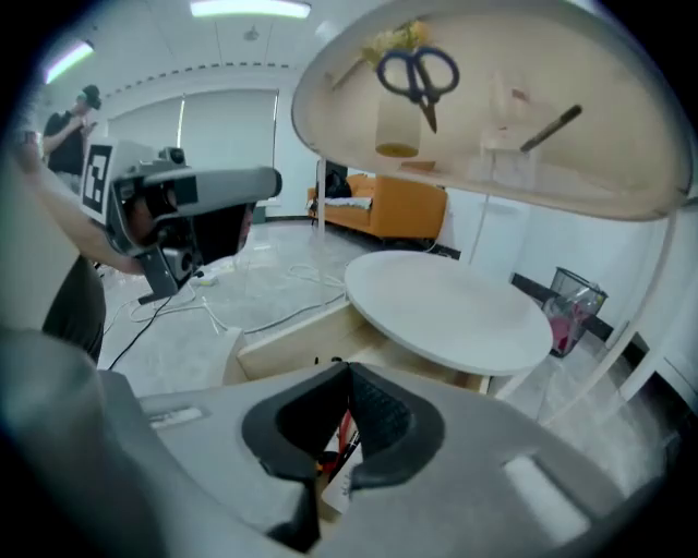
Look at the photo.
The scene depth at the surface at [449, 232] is one hundred twenty centimetres.
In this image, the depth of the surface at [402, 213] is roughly one hundred two centimetres.
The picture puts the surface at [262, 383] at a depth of seven centimetres.
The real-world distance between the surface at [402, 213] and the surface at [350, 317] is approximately ninety-five centimetres.
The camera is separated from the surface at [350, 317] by thirty centimetres.
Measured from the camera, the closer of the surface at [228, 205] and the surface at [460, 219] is the surface at [228, 205].
